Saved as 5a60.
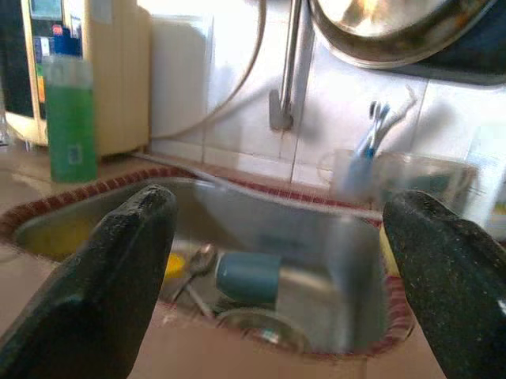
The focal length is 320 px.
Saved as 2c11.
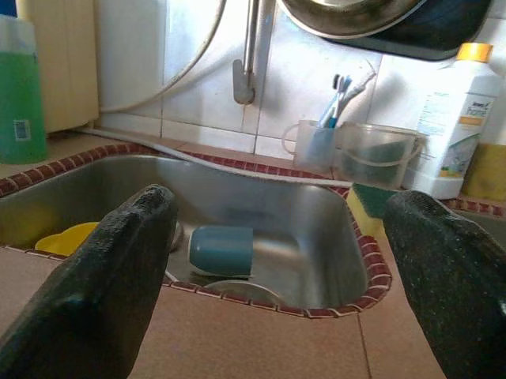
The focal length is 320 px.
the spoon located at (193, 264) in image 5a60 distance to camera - 0.549 meters.
